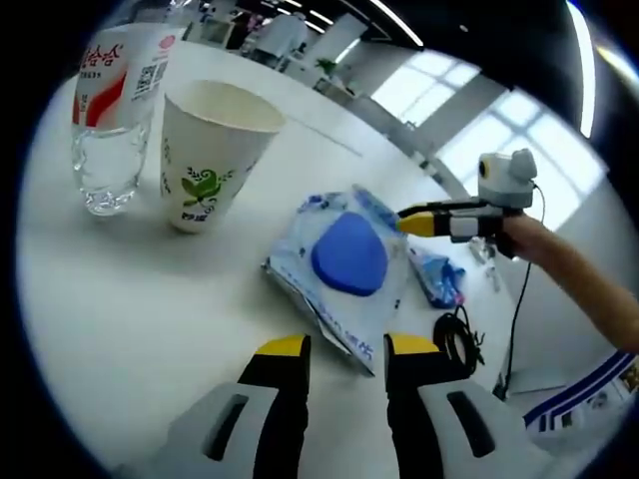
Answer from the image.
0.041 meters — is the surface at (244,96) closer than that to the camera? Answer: no
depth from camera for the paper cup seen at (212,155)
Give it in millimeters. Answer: 74 millimeters
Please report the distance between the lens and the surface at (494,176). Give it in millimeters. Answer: 187 millimeters
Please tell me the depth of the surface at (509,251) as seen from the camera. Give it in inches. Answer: 8.5 inches
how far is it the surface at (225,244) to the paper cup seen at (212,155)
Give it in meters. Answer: 0.070 meters
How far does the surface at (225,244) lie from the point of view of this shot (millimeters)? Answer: 127 millimeters
